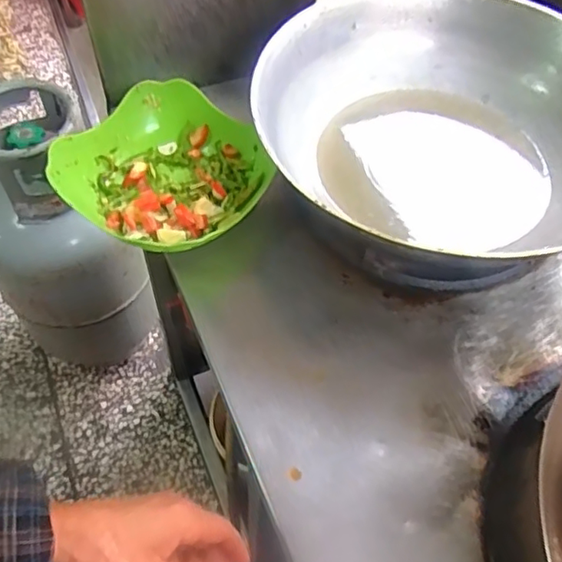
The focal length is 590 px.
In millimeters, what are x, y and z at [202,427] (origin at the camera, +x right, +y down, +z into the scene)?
(-167, 310, 1242)

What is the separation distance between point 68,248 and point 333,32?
1.804ft

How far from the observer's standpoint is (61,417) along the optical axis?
1.24 meters

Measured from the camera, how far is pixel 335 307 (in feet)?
1.94

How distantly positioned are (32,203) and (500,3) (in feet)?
2.23

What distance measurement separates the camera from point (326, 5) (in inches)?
25.63

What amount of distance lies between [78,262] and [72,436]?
0.47 metres

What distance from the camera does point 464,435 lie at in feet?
1.72

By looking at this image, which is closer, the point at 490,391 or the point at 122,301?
the point at 490,391

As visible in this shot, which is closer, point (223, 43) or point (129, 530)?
point (129, 530)

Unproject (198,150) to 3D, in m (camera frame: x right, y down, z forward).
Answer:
(-0.093, -0.147, 0.663)

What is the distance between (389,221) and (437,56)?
0.24m

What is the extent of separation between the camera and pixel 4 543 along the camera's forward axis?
31.9cm

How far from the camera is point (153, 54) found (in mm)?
698

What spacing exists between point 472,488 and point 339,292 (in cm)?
21.7

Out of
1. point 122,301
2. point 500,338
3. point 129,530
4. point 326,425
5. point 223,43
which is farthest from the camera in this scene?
point 122,301

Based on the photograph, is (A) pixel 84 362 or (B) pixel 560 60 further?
(A) pixel 84 362

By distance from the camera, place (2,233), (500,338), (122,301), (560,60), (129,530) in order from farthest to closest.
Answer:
(122,301)
(2,233)
(560,60)
(500,338)
(129,530)

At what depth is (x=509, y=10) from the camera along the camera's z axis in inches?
26.38

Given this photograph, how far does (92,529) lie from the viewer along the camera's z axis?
0.35 metres

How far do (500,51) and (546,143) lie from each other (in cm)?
12.1

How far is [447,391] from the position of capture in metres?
0.55

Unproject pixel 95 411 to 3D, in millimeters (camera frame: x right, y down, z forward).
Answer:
(-397, 279, 1256)
